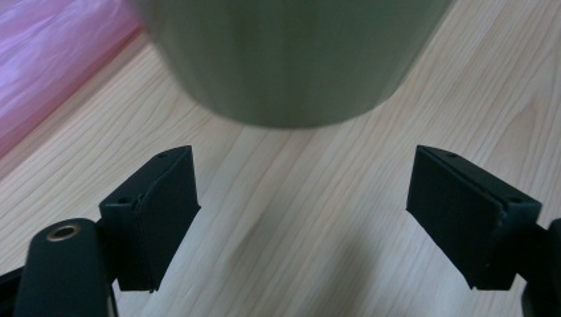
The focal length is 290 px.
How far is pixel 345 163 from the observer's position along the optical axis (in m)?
0.140

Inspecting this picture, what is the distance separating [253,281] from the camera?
4.59 inches

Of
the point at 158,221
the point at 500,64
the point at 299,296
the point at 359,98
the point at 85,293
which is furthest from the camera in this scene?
the point at 500,64

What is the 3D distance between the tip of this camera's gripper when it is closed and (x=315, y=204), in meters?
0.023

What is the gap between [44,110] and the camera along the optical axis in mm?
160

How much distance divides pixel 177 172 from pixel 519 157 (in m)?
0.157

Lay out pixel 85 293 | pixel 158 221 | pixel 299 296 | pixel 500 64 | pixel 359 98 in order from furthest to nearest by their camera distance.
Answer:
pixel 500 64, pixel 359 98, pixel 299 296, pixel 158 221, pixel 85 293

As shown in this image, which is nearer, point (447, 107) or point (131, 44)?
point (447, 107)

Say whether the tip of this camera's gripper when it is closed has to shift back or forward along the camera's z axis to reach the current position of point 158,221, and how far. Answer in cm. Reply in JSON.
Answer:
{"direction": "back", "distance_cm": 4.1}

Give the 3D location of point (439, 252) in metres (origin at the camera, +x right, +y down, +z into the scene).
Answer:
(0.067, 0.040, 0.120)

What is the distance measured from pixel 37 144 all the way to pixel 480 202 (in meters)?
0.194

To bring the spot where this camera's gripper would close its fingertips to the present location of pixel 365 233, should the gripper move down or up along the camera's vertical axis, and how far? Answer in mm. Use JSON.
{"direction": "down", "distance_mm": 25}

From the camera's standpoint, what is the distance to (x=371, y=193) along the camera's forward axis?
133 mm

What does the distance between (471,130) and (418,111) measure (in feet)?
0.090

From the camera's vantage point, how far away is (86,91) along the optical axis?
6.54 inches

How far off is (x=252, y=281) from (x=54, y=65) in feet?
0.586

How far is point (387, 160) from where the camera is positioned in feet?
0.462

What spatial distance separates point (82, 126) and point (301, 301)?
5.64 inches

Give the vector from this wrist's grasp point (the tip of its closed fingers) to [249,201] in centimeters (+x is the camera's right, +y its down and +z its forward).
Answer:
(-2.4, 1.2, 1.9)

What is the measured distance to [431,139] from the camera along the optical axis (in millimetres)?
146

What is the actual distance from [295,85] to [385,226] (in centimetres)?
7.3

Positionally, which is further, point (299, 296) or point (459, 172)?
point (299, 296)

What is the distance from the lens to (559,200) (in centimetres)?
12.9

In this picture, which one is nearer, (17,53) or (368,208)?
(368,208)

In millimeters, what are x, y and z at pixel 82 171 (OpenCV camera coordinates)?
(-98, 6, 142)

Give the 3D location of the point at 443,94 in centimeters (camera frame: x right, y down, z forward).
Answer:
(9.1, -3.6, 15.9)

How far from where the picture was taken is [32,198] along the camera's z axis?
0.135 metres
